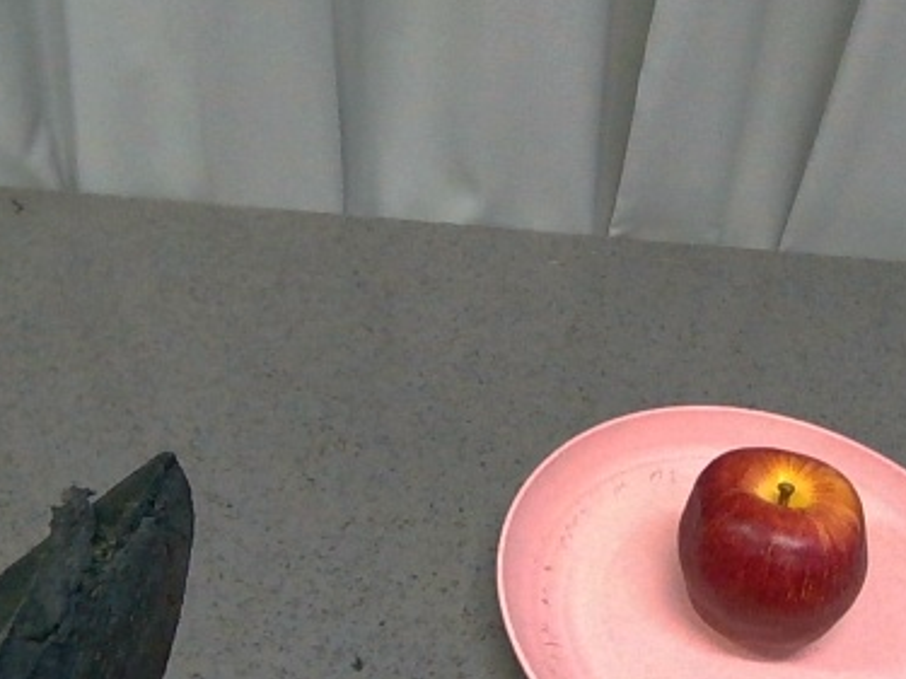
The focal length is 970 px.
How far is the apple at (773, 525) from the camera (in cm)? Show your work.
Physical span ≈ 8.5 cm
Edge pixels: (773, 448), (773, 656)
Apparent span = 656 - 448 = 208 px
Depth = focal length * physical span / apparent span = 970 * 8.5 / 208 = 39.6 cm
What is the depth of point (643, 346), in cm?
60.7
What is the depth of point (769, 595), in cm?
37.5
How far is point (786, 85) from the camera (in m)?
0.656
